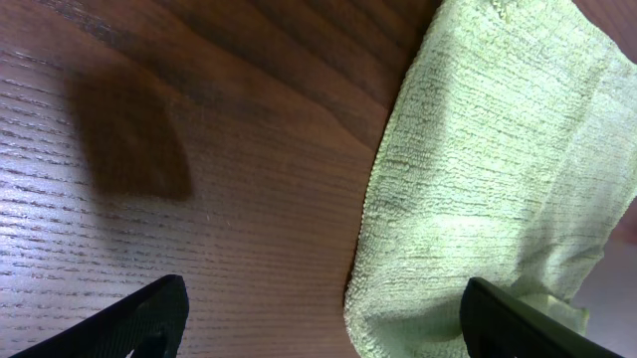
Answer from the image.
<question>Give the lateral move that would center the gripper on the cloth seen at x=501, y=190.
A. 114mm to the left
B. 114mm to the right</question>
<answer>B</answer>
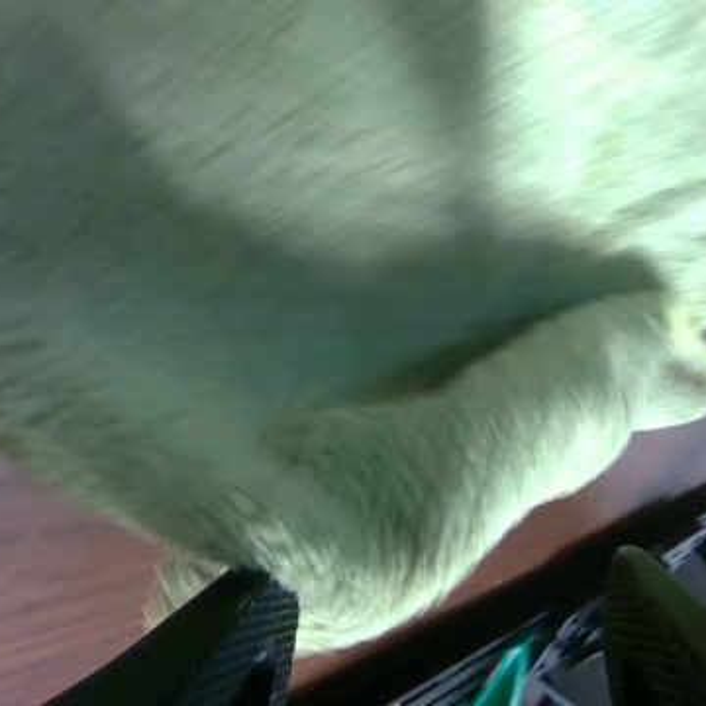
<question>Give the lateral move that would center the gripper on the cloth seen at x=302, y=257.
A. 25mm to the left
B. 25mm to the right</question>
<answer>A</answer>
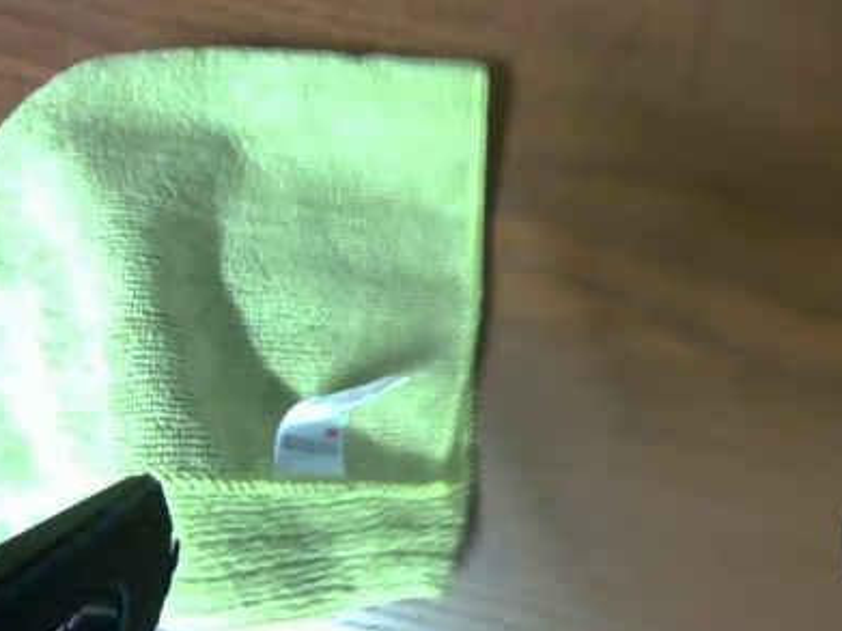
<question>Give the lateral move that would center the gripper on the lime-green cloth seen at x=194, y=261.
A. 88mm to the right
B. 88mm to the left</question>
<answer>B</answer>
